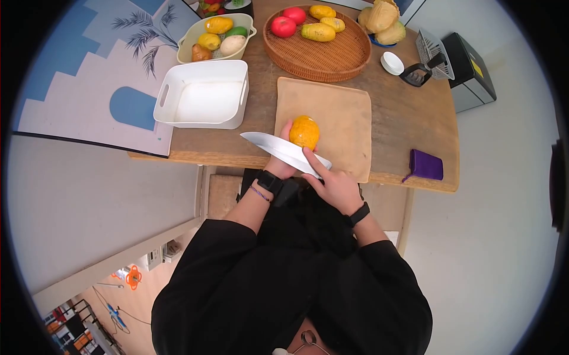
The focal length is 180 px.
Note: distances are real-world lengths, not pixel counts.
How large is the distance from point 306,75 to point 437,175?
0.54 metres

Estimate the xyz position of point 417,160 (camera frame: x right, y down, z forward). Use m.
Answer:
(0.409, -0.079, 0.459)

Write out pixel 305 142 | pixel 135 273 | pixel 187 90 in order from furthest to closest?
pixel 135 273 > pixel 187 90 > pixel 305 142

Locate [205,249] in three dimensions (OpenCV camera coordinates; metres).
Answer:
(-0.153, 0.120, 0.306)

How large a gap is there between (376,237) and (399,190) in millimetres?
1206

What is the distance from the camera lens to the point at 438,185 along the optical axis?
19.81 inches

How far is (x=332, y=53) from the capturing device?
459 mm

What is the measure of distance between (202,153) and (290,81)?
31.4 centimetres

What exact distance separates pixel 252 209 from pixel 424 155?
0.55 meters

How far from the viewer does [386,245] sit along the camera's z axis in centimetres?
37.0

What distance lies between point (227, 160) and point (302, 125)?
21.9 centimetres

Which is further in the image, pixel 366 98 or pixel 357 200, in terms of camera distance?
pixel 366 98

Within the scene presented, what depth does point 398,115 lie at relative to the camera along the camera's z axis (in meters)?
0.48

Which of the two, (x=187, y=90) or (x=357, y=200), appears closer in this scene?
(x=357, y=200)

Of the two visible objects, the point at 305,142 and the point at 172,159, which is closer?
the point at 305,142

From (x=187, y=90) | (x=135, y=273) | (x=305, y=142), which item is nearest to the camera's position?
(x=305, y=142)

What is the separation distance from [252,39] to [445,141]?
807 mm

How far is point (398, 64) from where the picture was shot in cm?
43.4

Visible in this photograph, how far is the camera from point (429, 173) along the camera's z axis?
0.46 metres

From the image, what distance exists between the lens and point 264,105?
1.519 feet

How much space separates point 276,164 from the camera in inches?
15.17

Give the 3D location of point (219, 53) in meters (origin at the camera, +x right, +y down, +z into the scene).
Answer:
(-0.221, -0.434, 0.450)

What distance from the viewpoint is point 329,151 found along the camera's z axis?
451 mm
